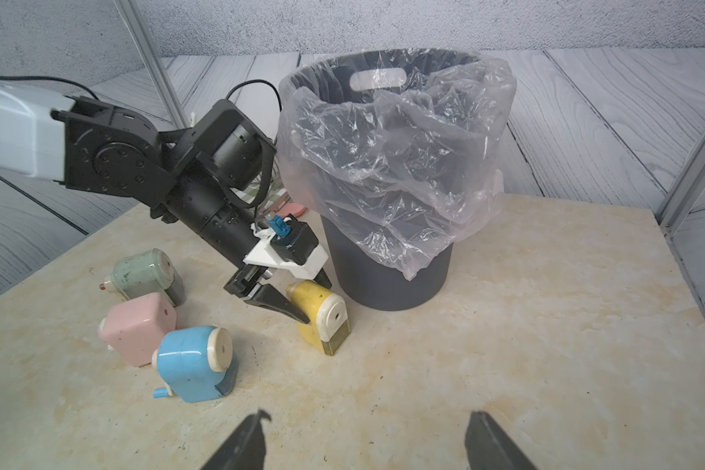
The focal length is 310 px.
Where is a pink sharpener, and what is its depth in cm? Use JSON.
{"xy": [137, 328], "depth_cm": 38.1}
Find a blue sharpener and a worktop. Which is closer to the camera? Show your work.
Blue sharpener: pixel (192, 363), depth ~ 34.0 cm
Worktop: pixel (530, 332), depth ~ 40.9 cm
Comparison: 34.0 < 40.9
Closer: blue sharpener
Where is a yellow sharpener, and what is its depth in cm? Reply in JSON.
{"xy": [321, 314], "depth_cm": 35.6}
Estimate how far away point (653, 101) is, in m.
0.50
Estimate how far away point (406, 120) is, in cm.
24.4
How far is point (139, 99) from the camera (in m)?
0.78
